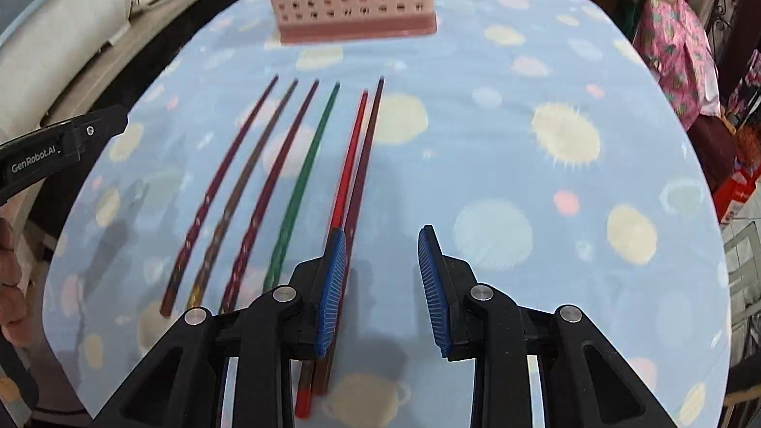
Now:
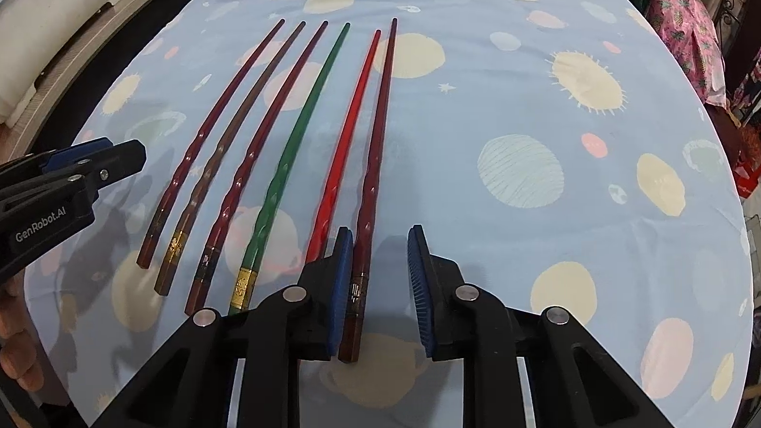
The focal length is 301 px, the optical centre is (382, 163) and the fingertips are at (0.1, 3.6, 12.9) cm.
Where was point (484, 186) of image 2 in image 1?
[457, 251]
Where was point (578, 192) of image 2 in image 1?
[545, 252]
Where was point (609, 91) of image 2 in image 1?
[587, 142]
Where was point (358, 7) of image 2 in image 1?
[348, 62]
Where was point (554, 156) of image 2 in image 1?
[525, 218]
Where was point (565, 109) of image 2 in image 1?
[540, 168]
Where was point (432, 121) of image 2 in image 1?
[414, 189]
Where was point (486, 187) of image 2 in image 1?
[459, 252]
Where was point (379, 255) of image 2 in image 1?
[363, 307]
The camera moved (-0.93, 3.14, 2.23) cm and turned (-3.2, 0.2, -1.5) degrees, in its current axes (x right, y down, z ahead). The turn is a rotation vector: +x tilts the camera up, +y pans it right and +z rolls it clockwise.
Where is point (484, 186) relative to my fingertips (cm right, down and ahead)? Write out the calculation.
Match in image 1: (457, 251)
Lens distortion: too large to triangulate
Depth by eye ≈ 14.5 cm
Right of the camera ≈ 5.1 cm
Down from the camera ≈ 1.2 cm
From the fingertips = (right, down, depth) - fingertips = (5.1, 1.2, 14.5) - (0.1, 3.6, 12.9) = (5.0, -2.4, 1.6) cm
Between the fingers? no
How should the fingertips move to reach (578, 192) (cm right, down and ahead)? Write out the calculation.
Match in image 1: (545, 252)
Lens distortion: too large to triangulate
Depth by eye ≈ 13.6 cm
Right of the camera ≈ 10.6 cm
Down from the camera ≈ 1.6 cm
From the fingertips = (right, down, depth) - fingertips = (10.6, 1.6, 13.6) - (0.1, 3.6, 12.9) = (10.5, -2.0, 0.7) cm
Between the fingers? no
